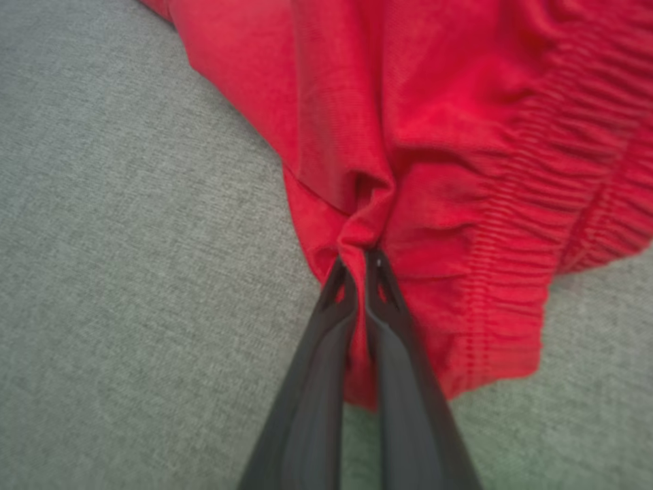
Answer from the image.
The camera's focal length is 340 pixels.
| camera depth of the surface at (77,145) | 5.8 inches |
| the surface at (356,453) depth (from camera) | 3.4 inches |
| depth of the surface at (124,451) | 4.1 inches |
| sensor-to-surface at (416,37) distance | 2.9 inches |
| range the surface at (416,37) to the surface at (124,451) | 5.5 inches |
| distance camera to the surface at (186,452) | 3.9 inches |
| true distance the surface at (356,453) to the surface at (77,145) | 6.3 inches |
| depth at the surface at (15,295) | 5.0 inches |
